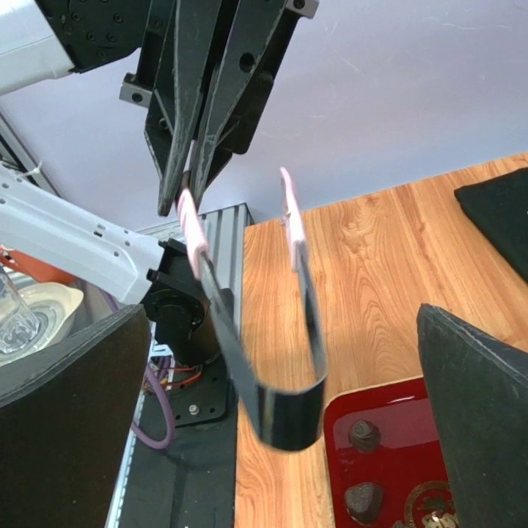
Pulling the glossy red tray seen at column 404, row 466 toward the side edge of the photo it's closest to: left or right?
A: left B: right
B
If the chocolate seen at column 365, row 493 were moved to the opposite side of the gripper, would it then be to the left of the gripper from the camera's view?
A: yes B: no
A
